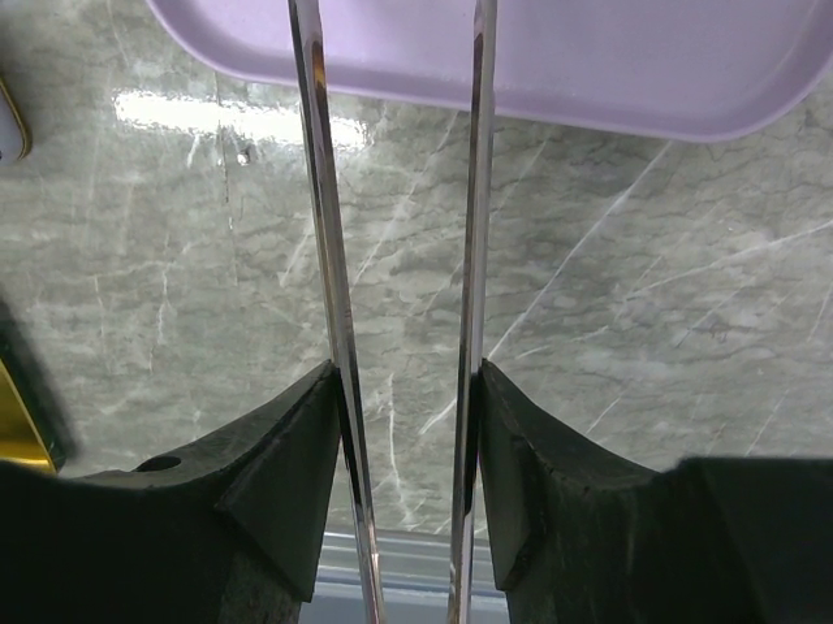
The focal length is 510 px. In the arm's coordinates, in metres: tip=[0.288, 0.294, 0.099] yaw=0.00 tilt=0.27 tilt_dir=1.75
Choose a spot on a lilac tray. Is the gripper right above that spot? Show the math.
Lilac tray: pixel (693, 70)
Going straight down, the gripper lands at: (425, 238)
Error right in the picture ≈ 0.092 m
Error up in the picture ≈ 0.068 m
Picture right, in the arm's axes = (cos(yaw), sin(yaw)) = (cos(0.00), sin(0.00)) = (1.000, 0.000)
Picture up, in the arm's axes = (-sin(yaw), cos(yaw)) = (0.000, 1.000)
Move = error right · picture right + error up · picture up = 0.092 · (1.000, 0.000) + 0.068 · (0.000, 1.000) = (0.092, 0.068) m
Goal = tip + move = (0.288, 0.294) + (0.092, 0.068) = (0.380, 0.362) m
Distance to move = √(0.092² + 0.068²) = 0.114 m
Lined up (within 0.02 m)? 0.114 ≥ 0.02, so no
